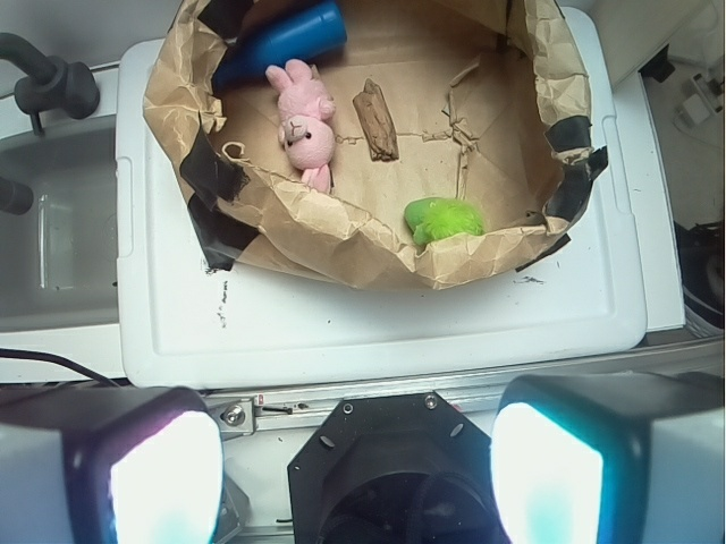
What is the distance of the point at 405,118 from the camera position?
0.302 metres

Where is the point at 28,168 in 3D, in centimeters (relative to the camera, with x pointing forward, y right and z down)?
(31.7, -28.9, -10.0)

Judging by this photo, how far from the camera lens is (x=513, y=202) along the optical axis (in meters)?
0.283

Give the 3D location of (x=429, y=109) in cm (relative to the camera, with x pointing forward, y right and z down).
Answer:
(30.2, 6.9, -13.8)

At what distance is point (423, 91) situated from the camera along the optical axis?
303 mm

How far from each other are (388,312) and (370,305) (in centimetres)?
1.5

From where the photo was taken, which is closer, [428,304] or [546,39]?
[546,39]

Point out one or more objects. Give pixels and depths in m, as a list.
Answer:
- white tabletop (374, 322): 0.289 m

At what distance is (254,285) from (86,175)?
0.608ft

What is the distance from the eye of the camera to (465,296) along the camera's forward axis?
29.0 cm

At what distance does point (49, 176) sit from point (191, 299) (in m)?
0.183

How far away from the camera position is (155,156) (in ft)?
0.987

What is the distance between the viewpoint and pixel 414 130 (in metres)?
0.301

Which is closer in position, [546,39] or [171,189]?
[546,39]

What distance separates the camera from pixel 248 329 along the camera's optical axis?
0.290m

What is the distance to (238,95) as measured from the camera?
30.6 centimetres
